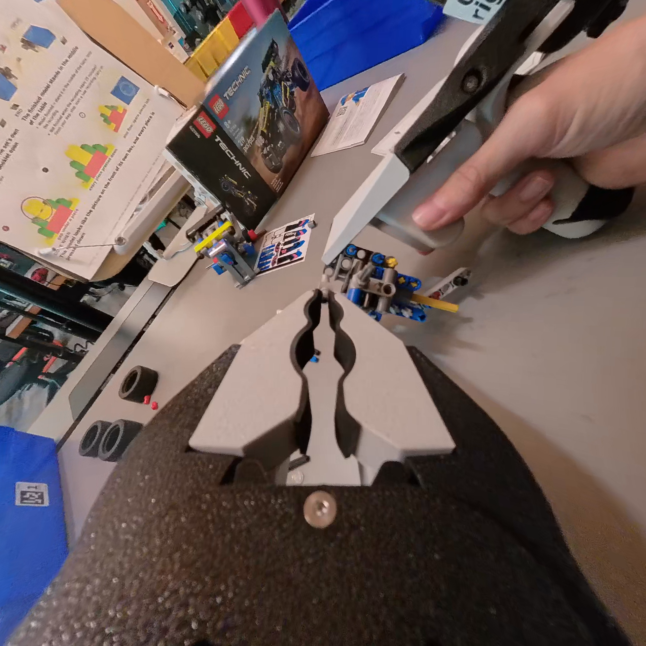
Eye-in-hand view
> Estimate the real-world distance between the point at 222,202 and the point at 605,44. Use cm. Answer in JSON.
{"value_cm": 35.4}
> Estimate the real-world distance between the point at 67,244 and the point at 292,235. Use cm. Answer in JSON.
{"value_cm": 29.2}
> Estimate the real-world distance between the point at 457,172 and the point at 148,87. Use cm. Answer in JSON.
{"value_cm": 47.3}
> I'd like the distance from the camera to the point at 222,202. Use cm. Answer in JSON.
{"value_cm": 35.8}
